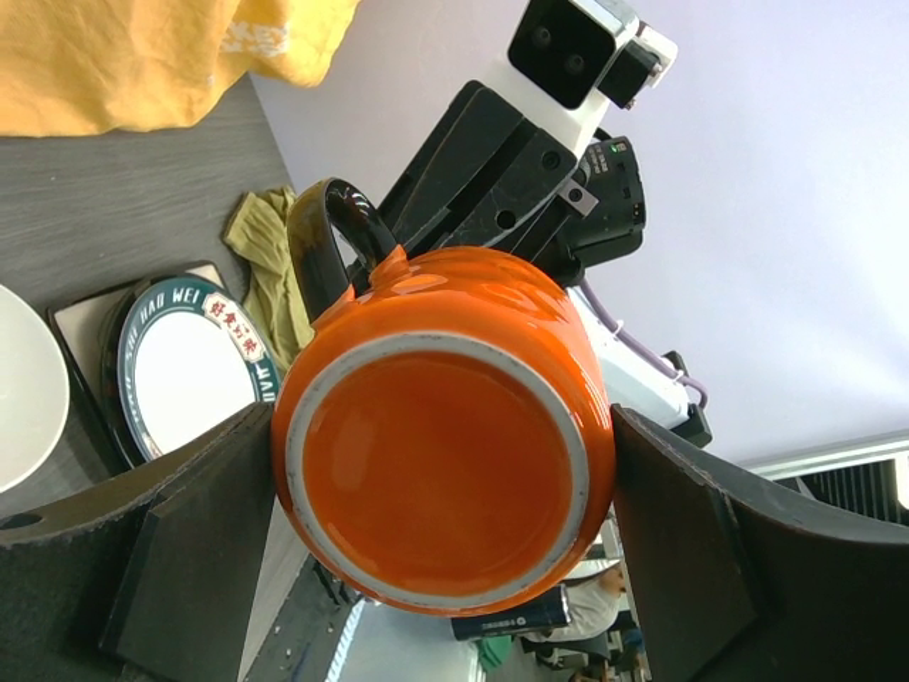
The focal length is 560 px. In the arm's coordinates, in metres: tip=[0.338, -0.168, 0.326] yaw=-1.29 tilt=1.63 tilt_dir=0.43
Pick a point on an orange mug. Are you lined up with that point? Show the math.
Orange mug: pixel (443, 446)
Going straight down, the gripper lands: left of the picture
Offset right in the picture: about -0.011 m (as if seen from straight overhead; perspective puts the point's pixel right of the landing spot)
Offset up in the picture: about -0.022 m
Picture right, in the arm's axes = (cos(yaw), sin(yaw)) = (cos(-1.29), sin(-1.29)) = (0.277, -0.961)
Picture up, in the arm's axes = (-sin(yaw), cos(yaw)) = (0.961, 0.277)
Move = offset right * picture right + offset up * picture up = -0.011 * (0.277, -0.961) + (-0.022) * (0.961, 0.277) = (-0.024, 0.004) m
Target = tip + move = (0.338, -0.168) + (-0.024, 0.004) = (0.314, -0.164) m
Distance to move = sqrt((-0.024)^2 + 0.004^2) = 0.024 m
Lined up (within 0.02 m)? 0.024 >= 0.02, so no
